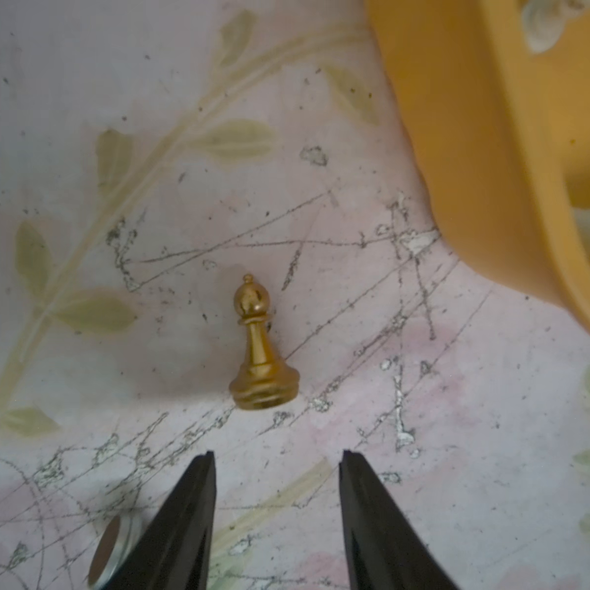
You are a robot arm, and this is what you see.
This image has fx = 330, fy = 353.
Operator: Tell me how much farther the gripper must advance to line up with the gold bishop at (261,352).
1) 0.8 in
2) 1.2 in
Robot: 2
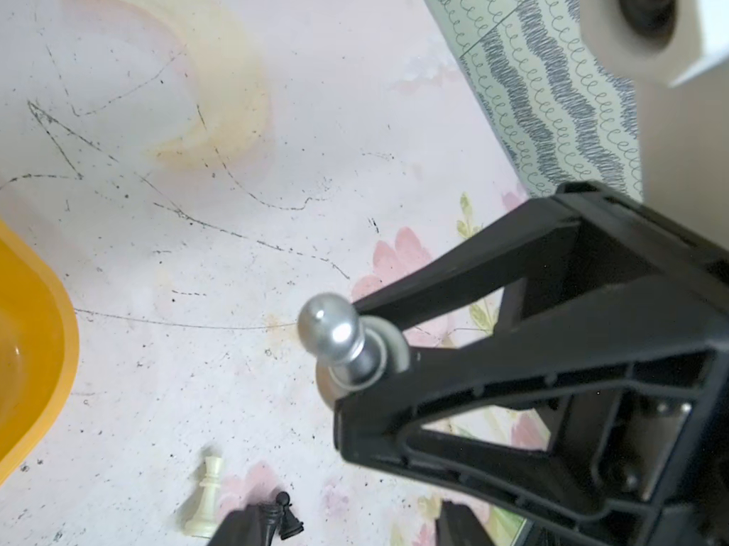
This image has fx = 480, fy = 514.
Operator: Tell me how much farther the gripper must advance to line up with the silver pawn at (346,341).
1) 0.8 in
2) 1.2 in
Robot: 1
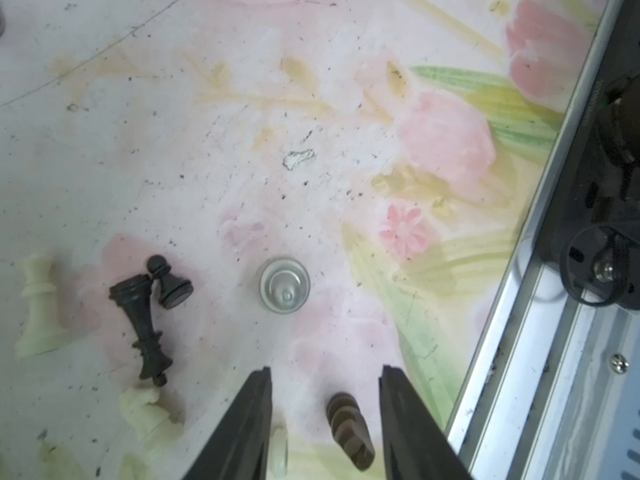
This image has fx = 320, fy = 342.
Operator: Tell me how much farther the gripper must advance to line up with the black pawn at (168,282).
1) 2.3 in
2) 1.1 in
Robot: 1
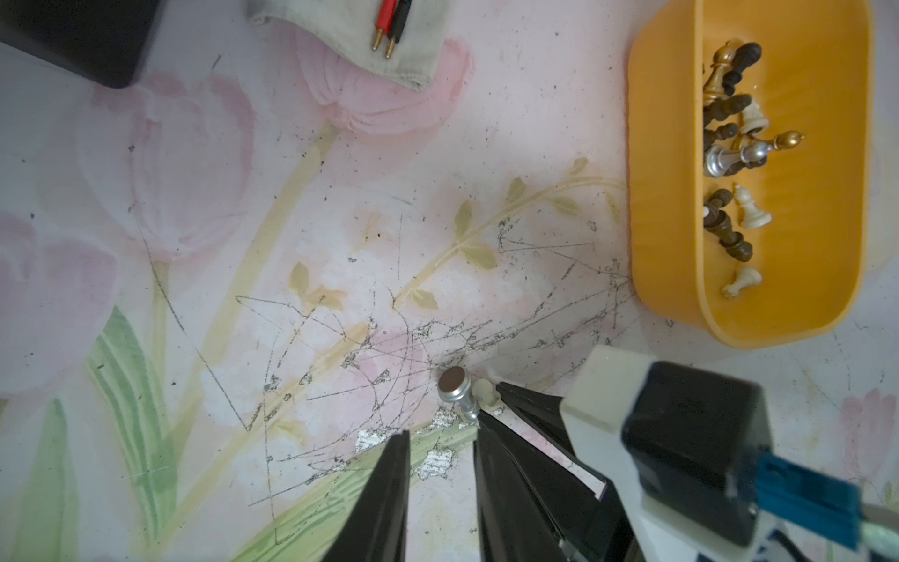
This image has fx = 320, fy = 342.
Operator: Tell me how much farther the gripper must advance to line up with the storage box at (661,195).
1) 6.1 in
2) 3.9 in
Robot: 1
